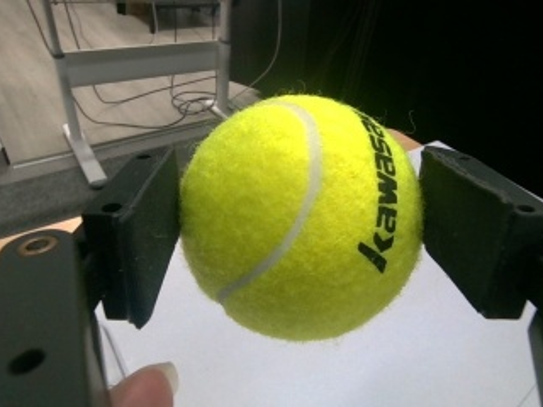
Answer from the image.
Quick one: depth of the point at column 70, row 158?
1: 1.6 m
2: 1.0 m
3: 0.6 m
4: 2.8 m
1
How much distance separates the camera from the point at column 287, row 89?
1: 0.6 m
2: 1.1 m
3: 2.0 m
4: 0.3 m
3
Give me the range from the camera to the point at column 17, row 72.
1: 2.3 m
2: 3.9 m
1
Depth to the point at column 433, row 24, please.
1: 1.2 m
2: 0.6 m
1
